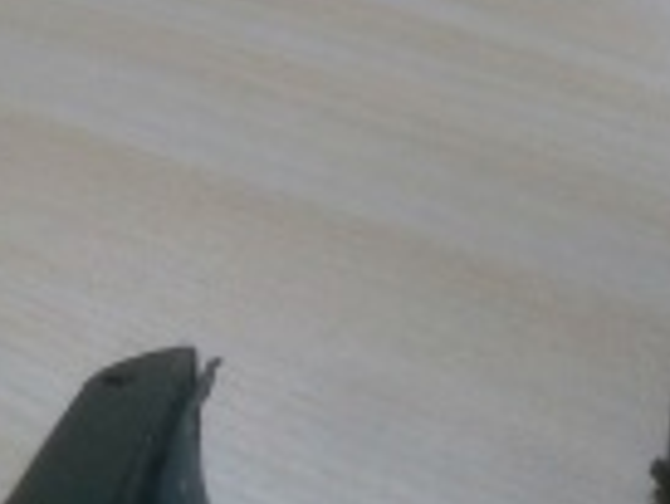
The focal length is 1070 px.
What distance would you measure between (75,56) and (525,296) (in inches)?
4.02

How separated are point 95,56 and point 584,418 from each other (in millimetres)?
117

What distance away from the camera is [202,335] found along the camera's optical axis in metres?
0.160

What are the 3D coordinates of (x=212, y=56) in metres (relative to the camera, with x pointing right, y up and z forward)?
(-0.022, 0.035, 0.197)

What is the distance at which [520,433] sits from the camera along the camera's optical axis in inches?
5.50

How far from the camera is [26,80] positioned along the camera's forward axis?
0.671ft

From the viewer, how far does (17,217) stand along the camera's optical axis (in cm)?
18.3

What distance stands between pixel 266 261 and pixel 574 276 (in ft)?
0.154

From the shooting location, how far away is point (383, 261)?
162 mm

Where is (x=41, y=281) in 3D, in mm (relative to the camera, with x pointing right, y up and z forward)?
(-48, -5, 173)

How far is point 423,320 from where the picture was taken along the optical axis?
0.504 ft

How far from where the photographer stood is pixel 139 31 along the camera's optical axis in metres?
0.206

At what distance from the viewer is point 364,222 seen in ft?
0.547

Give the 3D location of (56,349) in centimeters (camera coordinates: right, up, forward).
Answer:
(-4.3, -1.5, 16.4)

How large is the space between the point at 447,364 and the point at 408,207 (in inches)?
1.15

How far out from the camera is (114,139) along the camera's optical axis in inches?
7.47

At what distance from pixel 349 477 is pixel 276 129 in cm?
6.7
